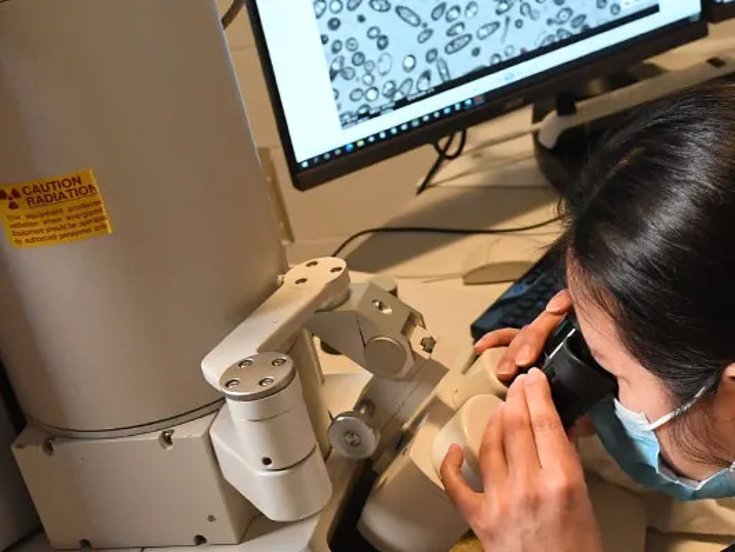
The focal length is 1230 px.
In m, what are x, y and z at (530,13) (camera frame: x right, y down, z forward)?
(0.16, -0.26, 1.23)

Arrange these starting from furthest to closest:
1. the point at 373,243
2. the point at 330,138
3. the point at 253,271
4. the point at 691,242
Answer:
1. the point at 373,243
2. the point at 330,138
3. the point at 253,271
4. the point at 691,242

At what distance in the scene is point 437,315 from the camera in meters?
1.15

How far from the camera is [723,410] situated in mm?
747

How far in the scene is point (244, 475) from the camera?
78 cm

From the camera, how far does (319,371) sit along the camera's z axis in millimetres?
865

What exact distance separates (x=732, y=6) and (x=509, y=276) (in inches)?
17.4

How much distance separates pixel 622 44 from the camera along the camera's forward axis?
132 cm

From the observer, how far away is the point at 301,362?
0.82 metres

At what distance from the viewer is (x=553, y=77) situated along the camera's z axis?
4.20ft

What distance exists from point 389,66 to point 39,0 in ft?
1.70

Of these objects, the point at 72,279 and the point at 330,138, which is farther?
the point at 330,138

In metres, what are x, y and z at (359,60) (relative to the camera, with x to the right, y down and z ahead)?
(-0.01, -0.19, 1.11)

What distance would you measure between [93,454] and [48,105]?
0.79ft

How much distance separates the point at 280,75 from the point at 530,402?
40cm

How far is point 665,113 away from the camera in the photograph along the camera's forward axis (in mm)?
706

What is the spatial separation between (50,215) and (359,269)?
63 cm

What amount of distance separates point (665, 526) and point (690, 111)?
352 mm

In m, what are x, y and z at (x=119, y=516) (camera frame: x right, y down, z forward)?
(-0.16, 0.16, 0.84)

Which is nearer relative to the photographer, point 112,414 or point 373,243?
point 112,414

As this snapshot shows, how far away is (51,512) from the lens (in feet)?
2.79

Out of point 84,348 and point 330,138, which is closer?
point 84,348

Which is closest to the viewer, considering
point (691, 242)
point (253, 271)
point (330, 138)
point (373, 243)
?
point (691, 242)
